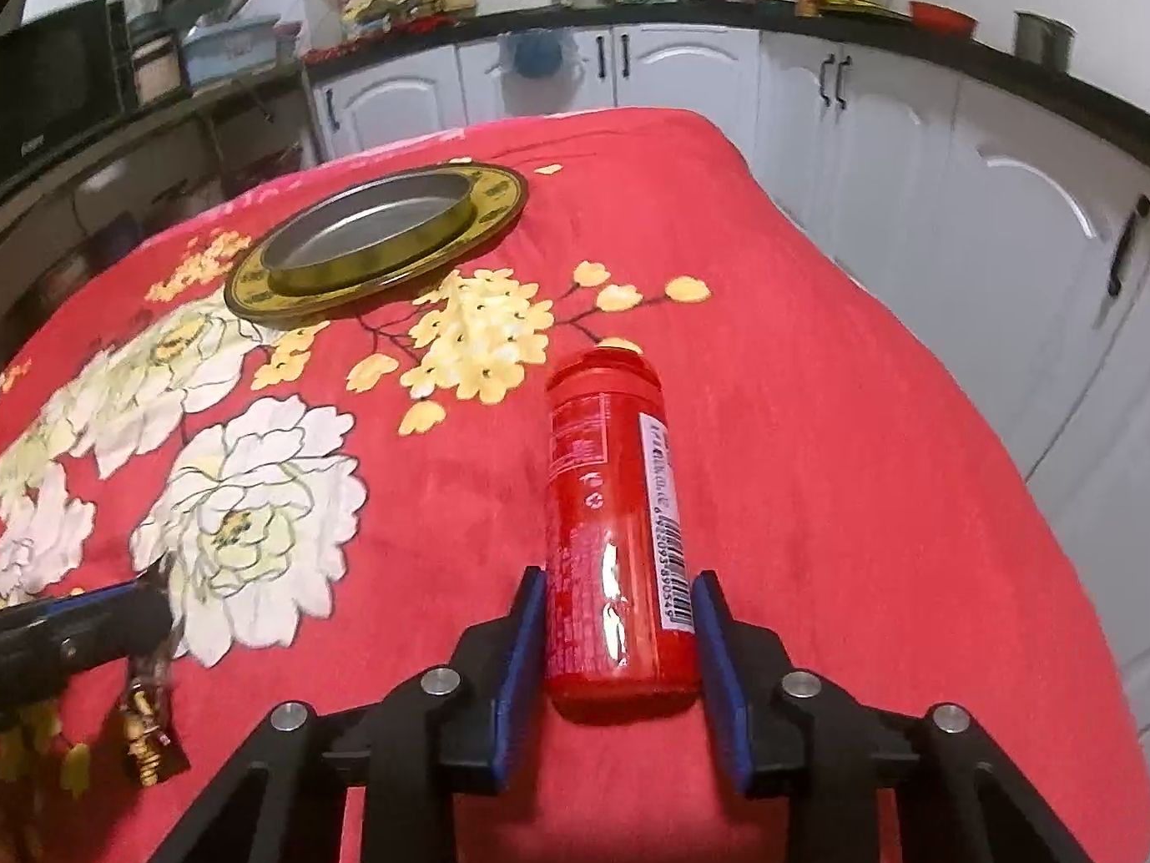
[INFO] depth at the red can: 11.4 centimetres
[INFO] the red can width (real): 3.1 centimetres
